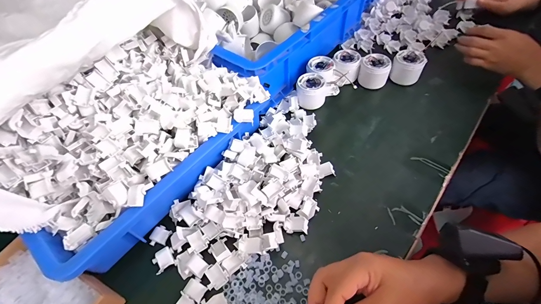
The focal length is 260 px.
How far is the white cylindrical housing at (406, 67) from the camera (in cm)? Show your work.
Edges: (413, 49), (404, 85)
True size ≈ 7.8 cm
Size in the image = sqrt((413 - 404)^2 + (85 - 49)^2) = 37 px
Distance from the camera = focal length * true size / size in the image = 260 * 7.8 / 37 = 54.8 cm
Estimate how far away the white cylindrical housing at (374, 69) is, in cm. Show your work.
Edges: (374, 53), (374, 89)
True size ≈ 7.7 cm
Size in the image = 89 - 53 = 36 px
Distance from the camera = focal length * true size / size in the image = 260 * 7.7 / 36 = 55.6 cm
